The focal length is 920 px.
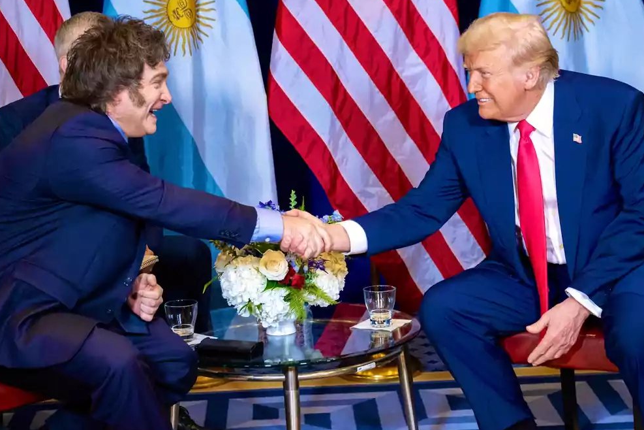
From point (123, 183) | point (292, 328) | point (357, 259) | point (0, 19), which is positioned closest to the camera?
point (123, 183)

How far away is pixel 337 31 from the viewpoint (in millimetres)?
4010

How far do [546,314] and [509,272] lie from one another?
0.33m

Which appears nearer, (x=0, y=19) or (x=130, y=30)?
(x=130, y=30)

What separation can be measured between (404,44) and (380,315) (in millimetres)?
1618

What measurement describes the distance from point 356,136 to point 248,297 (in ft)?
5.12

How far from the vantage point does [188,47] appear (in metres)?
4.00

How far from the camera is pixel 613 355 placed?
93.8 inches

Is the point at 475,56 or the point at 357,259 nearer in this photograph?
the point at 475,56

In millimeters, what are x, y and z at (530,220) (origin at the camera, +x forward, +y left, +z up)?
(2703, -611, -16)

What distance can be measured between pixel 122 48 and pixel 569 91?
51.1 inches

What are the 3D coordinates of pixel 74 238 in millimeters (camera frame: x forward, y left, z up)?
(2383, 640, -62)

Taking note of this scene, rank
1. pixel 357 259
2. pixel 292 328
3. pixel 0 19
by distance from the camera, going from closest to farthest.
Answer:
pixel 292 328, pixel 0 19, pixel 357 259

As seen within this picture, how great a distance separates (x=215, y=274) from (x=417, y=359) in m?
0.95

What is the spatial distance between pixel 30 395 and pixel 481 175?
4.72 feet

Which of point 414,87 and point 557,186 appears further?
point 414,87

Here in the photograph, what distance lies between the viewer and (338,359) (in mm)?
2539

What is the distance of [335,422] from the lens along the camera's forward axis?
130 inches

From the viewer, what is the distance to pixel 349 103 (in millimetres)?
4070

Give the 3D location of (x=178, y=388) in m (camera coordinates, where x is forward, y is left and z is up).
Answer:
(2.64, 0.41, -0.50)

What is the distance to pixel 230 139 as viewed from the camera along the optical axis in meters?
4.10

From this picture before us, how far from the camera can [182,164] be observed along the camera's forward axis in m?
4.18

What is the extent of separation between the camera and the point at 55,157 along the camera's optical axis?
235 cm
